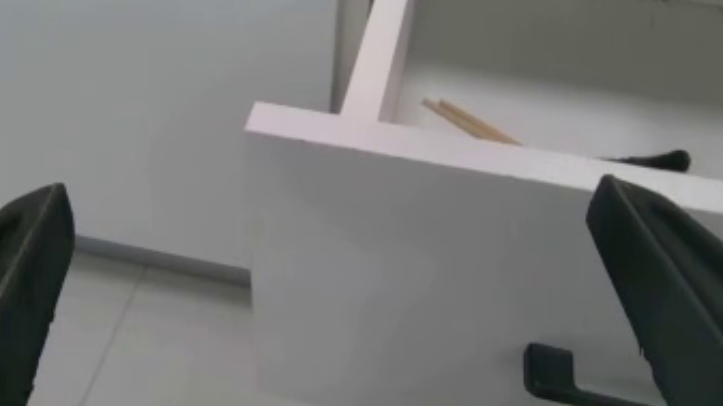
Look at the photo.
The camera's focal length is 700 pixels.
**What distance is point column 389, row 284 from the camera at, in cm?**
31.1

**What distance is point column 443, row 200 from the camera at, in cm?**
26.6

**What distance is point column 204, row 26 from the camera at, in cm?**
55.2

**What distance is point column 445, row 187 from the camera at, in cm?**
26.1

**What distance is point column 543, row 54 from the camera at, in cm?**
63.2

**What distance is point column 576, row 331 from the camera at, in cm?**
31.7

